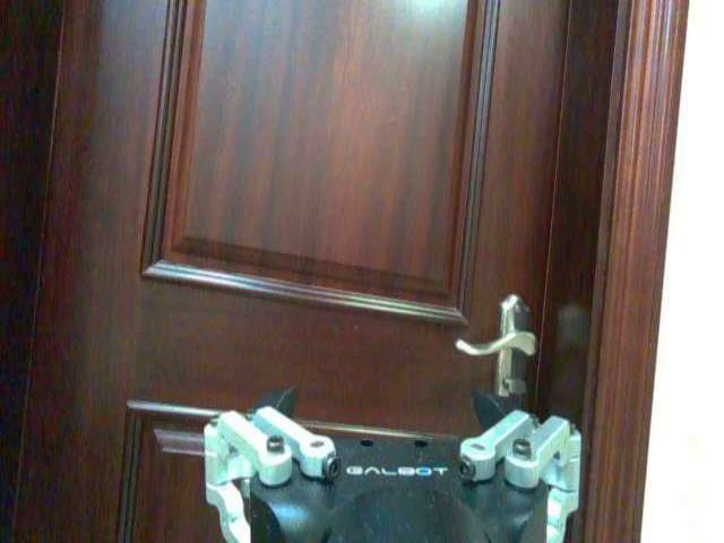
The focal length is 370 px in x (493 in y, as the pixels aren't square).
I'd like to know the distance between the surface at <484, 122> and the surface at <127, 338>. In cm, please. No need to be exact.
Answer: ~54 centimeters
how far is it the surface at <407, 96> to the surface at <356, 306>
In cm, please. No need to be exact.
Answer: I get 23 centimeters.
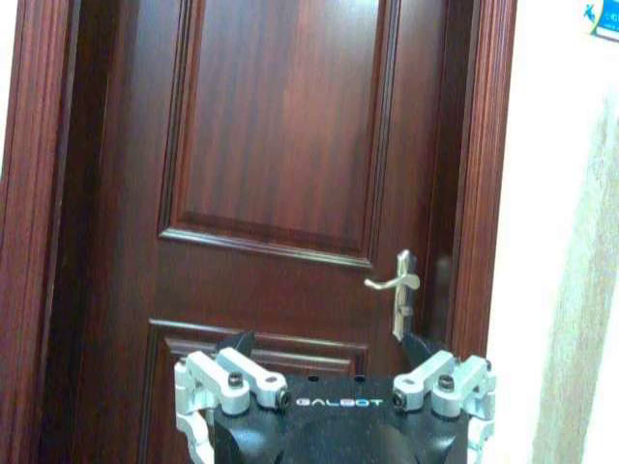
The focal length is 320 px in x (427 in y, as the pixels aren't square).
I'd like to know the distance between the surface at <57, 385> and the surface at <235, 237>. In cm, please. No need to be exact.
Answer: ~35 centimeters
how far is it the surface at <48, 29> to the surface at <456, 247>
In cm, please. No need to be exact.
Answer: I get 75 centimeters.
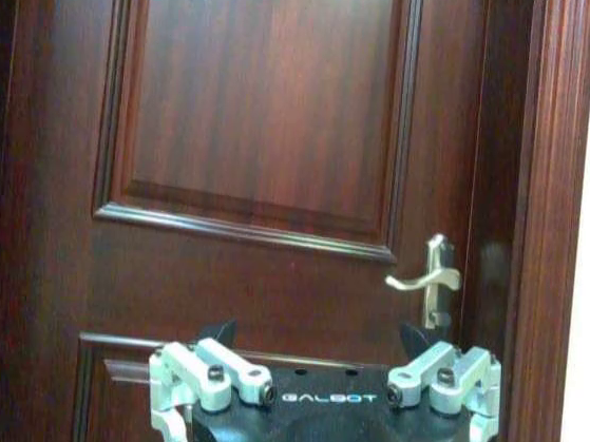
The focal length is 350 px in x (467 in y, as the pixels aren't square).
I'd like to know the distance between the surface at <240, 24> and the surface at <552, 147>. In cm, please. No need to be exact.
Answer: ~45 centimeters
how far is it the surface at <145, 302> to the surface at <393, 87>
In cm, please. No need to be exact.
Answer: I get 44 centimeters.
